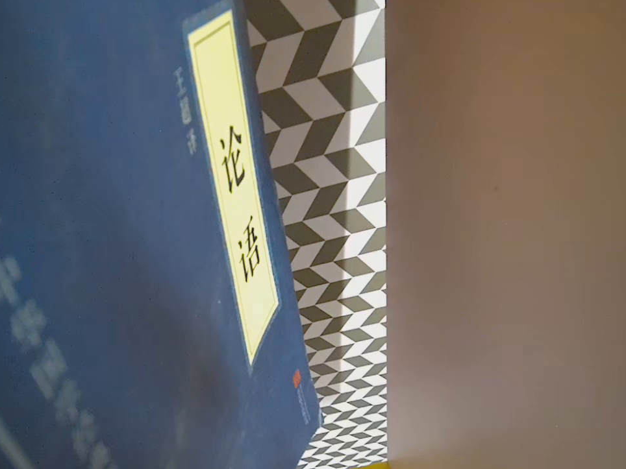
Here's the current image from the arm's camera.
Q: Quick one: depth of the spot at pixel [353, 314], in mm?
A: 345 mm
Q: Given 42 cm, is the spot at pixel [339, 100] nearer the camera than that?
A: Yes
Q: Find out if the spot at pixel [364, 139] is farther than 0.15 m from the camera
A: Yes
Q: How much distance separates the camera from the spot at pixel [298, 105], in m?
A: 0.230 m
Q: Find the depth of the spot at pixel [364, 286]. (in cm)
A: 32.9 cm
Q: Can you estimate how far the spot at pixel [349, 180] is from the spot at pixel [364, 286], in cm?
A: 9.1 cm
